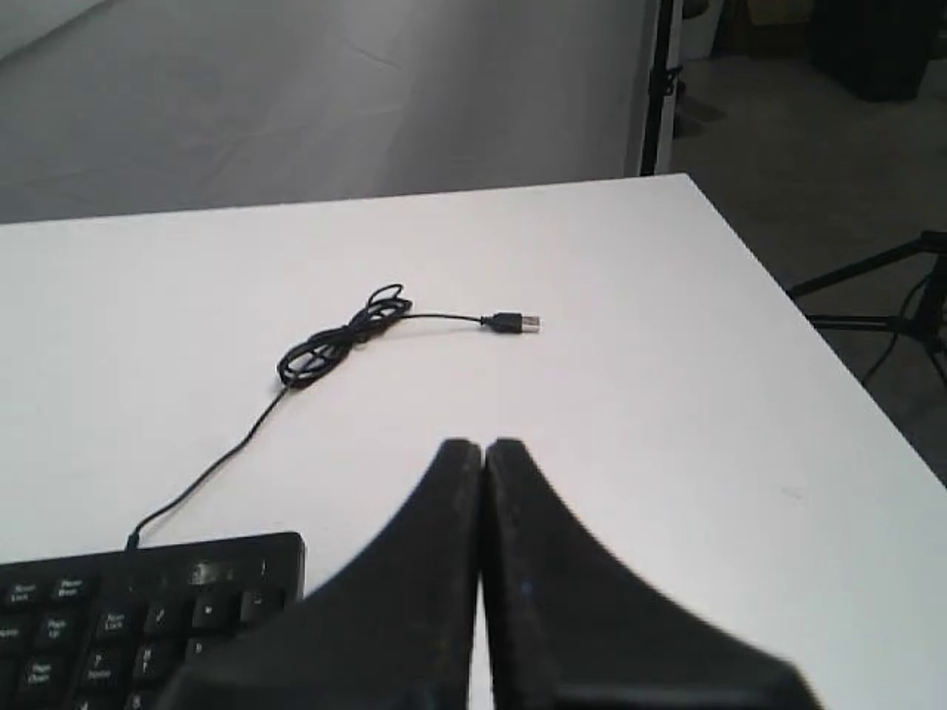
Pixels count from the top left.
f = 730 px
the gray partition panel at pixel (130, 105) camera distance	1.09 metres
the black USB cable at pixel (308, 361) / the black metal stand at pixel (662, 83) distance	0.90 metres
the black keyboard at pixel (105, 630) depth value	0.30 metres
